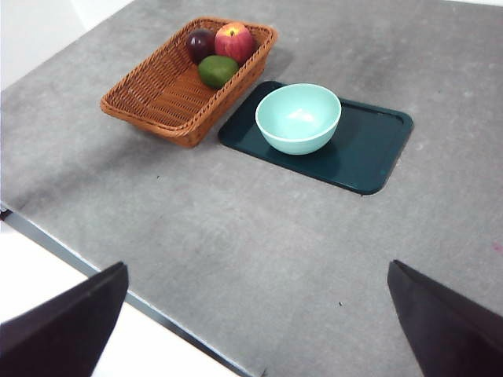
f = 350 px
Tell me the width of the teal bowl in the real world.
Best guess: 12.0 centimetres.
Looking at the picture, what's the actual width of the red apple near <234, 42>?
Best guess: 7.0 centimetres.
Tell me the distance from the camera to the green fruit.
Depth: 59.1 centimetres.
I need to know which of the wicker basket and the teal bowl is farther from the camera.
That's the wicker basket.
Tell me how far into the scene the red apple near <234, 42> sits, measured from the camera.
I'd estimate 60.2 centimetres.
